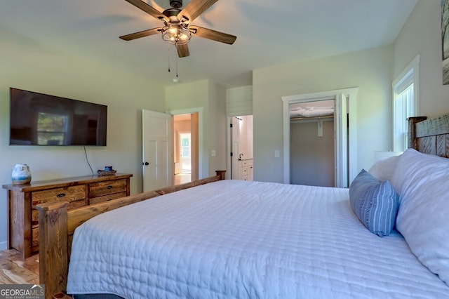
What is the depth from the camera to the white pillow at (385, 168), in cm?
151.1
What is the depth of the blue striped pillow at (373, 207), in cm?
99.1
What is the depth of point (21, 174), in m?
2.46
